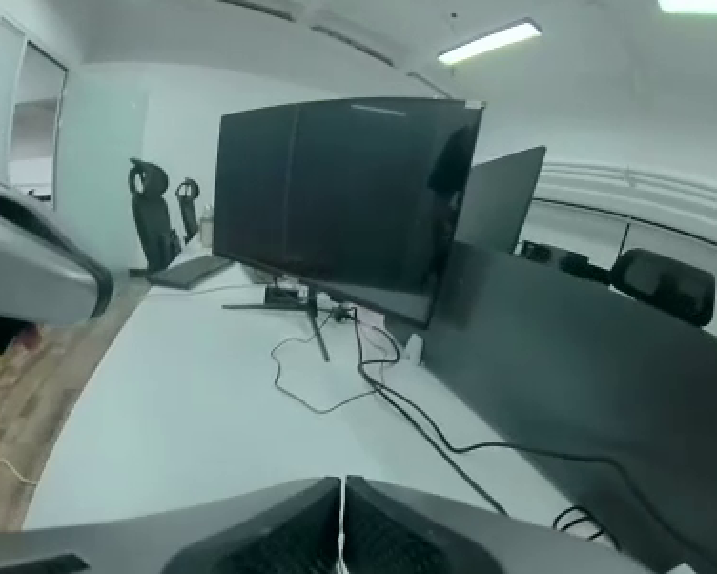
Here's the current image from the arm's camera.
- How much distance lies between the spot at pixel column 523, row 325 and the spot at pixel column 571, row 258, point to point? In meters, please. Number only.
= 3.087
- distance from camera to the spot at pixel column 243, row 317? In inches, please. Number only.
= 25.1
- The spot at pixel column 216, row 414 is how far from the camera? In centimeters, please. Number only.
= 32.6
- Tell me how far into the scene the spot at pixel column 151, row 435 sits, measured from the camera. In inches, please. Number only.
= 10.4
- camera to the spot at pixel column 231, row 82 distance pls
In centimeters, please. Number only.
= 296.2
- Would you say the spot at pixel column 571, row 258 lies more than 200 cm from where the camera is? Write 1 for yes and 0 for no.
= 1
